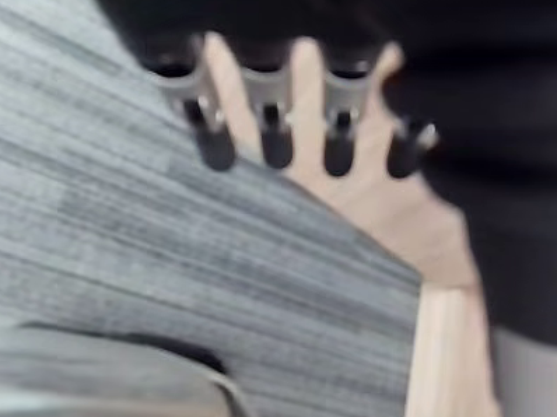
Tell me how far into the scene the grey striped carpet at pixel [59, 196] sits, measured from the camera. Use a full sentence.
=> From where the picture was taken, the grey striped carpet at pixel [59, 196] is about 43.3cm away.
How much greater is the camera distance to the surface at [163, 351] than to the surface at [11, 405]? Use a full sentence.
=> Taking the surface at [11, 405] as the reference, the surface at [163, 351] is farther away by 20.5cm.
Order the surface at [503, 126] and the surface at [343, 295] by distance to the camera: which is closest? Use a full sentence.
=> Between the surface at [503, 126] and the surface at [343, 295], the lens is nearest to the surface at [503, 126].
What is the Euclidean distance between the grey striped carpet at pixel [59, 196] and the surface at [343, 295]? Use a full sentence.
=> From the grey striped carpet at pixel [59, 196] to the surface at [343, 295] it is 31.6cm.
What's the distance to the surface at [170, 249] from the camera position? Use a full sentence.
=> The distance between the camera and the surface at [170, 249] comes out to 45.3cm.
